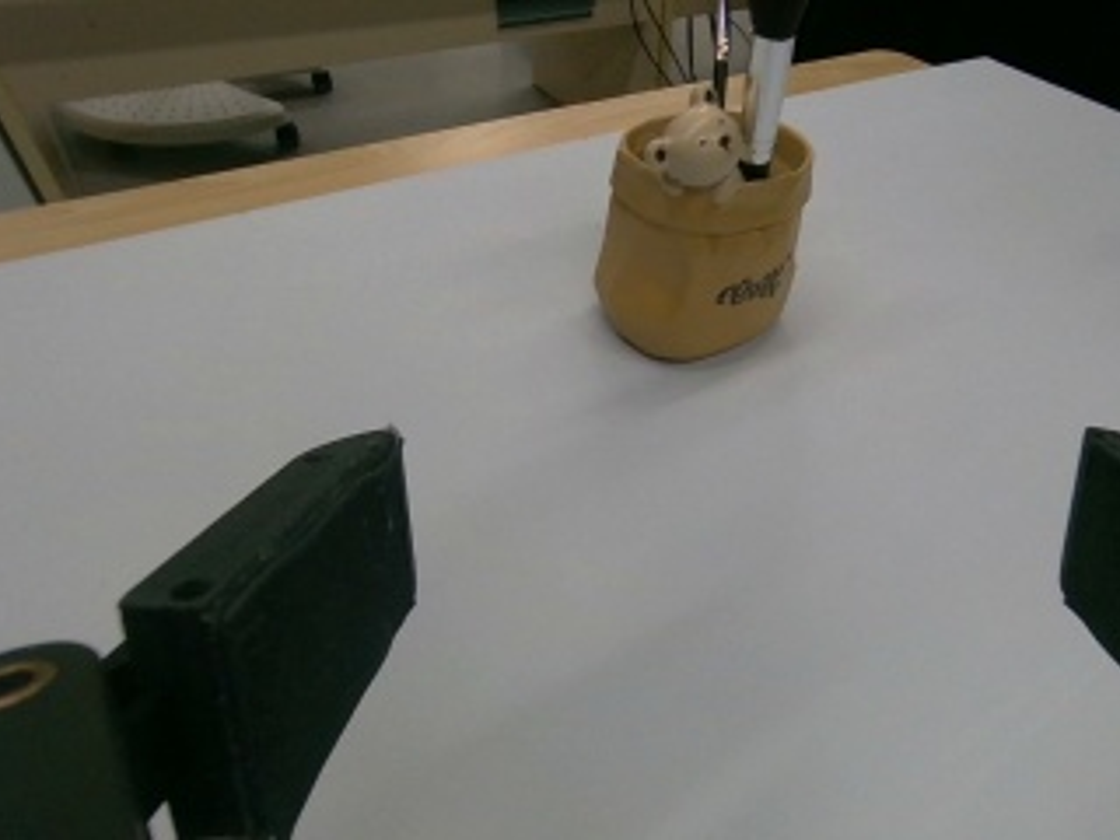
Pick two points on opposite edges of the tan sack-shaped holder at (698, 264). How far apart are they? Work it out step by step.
Real size ≈ 7.5 cm
Opposite edges: (607, 224), (793, 254)
Apparent size = √((793 - 607)² + (254 - 224)²) = 188 px
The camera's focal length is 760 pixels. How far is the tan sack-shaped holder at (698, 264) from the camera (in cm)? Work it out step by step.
Depth = focal length · real size / apparent size = 760 · 7.5 / 188 = 30.3 cm
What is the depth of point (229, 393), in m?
0.286
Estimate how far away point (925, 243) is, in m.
0.406
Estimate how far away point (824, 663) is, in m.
0.220
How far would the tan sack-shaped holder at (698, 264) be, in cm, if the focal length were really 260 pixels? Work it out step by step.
Depth = focal length · real size / apparent size = 260 · 7.5 / 188 = 10.4 cm
